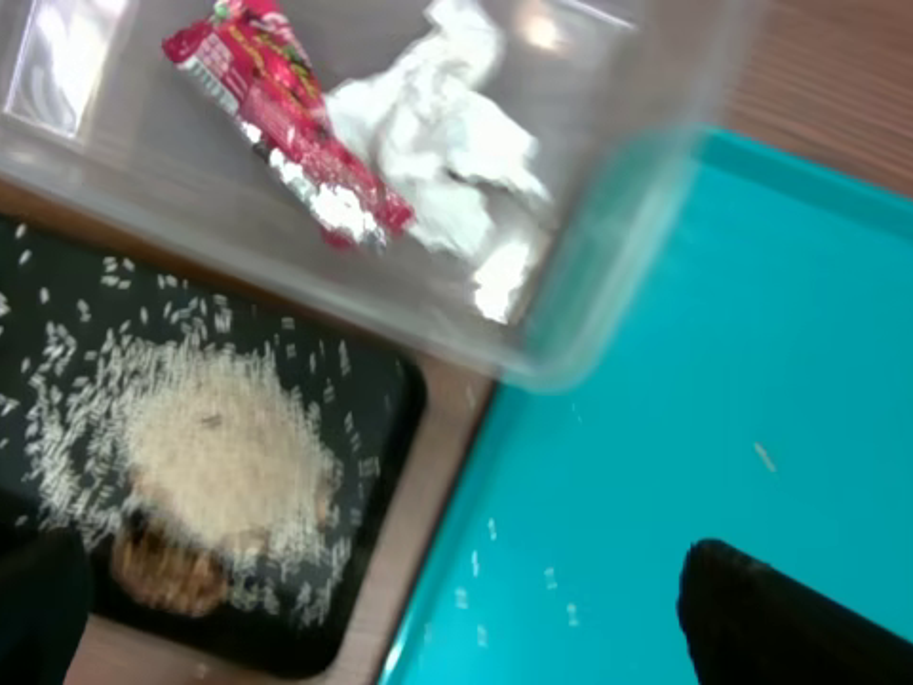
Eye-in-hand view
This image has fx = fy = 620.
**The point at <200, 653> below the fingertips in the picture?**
yep

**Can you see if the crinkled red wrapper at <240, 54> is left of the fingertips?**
yep

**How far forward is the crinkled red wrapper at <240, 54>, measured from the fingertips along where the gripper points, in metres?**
0.23

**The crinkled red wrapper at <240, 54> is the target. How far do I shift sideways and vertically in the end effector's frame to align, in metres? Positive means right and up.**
-0.06, 0.07

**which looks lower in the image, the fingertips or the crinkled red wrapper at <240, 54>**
the fingertips

